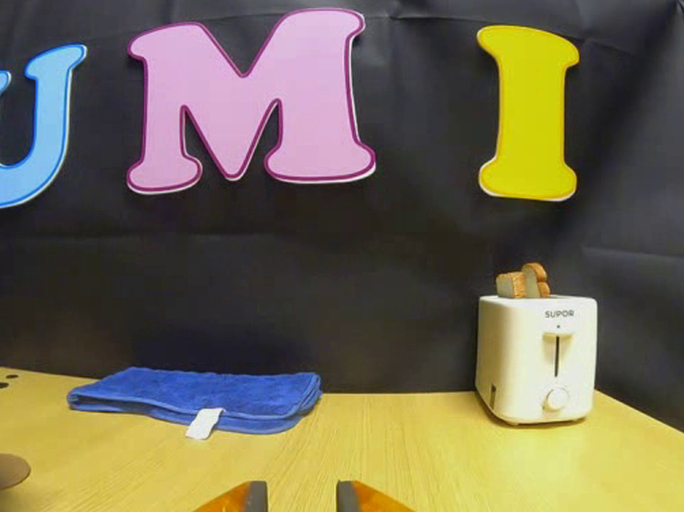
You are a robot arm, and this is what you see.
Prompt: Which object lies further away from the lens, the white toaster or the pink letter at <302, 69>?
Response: The pink letter.

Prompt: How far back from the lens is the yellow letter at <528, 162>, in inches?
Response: 21.4 inches.

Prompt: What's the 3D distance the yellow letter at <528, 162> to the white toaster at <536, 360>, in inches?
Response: 13.1 inches.

